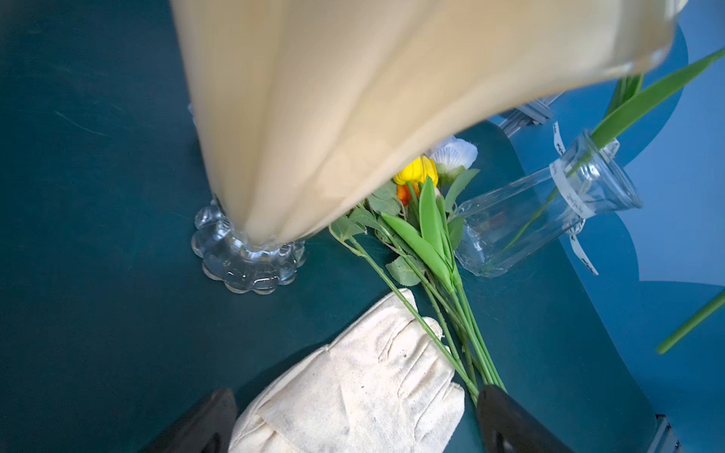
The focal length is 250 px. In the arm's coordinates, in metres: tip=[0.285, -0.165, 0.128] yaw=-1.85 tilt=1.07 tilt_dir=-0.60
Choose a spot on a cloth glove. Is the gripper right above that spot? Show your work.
Cloth glove: at (371, 395)
Going straight down, the gripper lands at: (280, 390)
Error right in the picture ≈ 0.078 m
Error up in the picture ≈ -0.004 m
Picture right, in the arm's axes = (cos(yaw), sin(yaw)) = (cos(-1.85), sin(-1.85)) = (-0.276, -0.961)
Picture up, in the arm's axes = (-sin(yaw), cos(yaw)) = (0.961, -0.276)
Move = error right × picture right + error up × picture up = 0.078 × (-0.276, -0.961) + (-0.004) × (0.961, -0.276) = (-0.025, -0.074) m
Target = tip + move = (0.285, -0.165) + (-0.025, -0.074) = (0.260, -0.239) m
Length of the move = √((-0.025)² + (-0.074)²) = 0.078 m
Lined up (within 0.02 m)? 0.078 ≥ 0.02, so no
